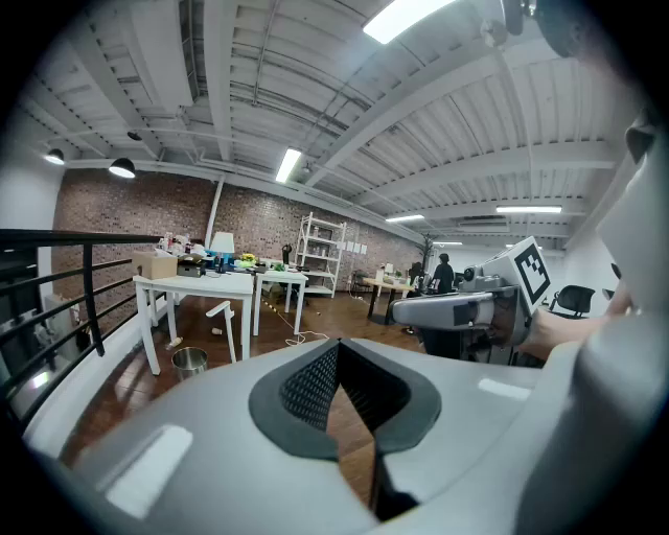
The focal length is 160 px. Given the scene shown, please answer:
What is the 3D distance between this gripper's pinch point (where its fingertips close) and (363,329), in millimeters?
2605

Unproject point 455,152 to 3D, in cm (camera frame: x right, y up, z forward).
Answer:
(189.0, 175.0, 182.2)

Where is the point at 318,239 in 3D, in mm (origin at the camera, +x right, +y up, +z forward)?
(-405, 559, 3768)

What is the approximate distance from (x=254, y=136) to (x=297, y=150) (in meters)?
1.293

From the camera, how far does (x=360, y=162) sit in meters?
2.837

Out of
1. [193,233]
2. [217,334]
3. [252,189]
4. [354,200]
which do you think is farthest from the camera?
[354,200]

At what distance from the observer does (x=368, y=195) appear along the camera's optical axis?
4.154m

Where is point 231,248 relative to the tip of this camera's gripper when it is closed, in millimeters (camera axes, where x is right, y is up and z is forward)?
(-935, 186, 1158)

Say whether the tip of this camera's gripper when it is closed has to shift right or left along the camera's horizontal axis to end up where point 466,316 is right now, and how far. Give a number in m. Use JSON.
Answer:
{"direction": "right", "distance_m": 0.115}

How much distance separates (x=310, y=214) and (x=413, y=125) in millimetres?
2638

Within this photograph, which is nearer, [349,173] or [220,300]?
[220,300]

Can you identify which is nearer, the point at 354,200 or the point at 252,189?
the point at 252,189

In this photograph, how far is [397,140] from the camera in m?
2.005

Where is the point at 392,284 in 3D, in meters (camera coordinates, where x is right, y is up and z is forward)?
(1.056, -0.403, 2.797)

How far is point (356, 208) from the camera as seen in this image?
448.9 cm

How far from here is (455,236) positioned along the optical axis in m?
5.147

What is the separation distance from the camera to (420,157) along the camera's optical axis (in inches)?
88.10

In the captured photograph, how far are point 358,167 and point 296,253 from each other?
2.527 metres

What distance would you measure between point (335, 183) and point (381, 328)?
11.933 ft

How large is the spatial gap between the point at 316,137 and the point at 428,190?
2770mm

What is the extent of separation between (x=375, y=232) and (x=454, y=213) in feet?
8.537

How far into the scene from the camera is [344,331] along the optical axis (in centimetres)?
227.8

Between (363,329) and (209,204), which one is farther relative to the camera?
(209,204)

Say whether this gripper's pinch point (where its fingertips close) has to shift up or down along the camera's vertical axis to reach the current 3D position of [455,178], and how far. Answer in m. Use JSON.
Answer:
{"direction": "up", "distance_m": 1.493}

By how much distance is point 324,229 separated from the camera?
4.504 metres

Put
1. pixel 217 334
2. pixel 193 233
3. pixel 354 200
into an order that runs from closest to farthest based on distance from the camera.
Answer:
pixel 217 334 < pixel 193 233 < pixel 354 200

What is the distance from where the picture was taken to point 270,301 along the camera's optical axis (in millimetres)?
2934
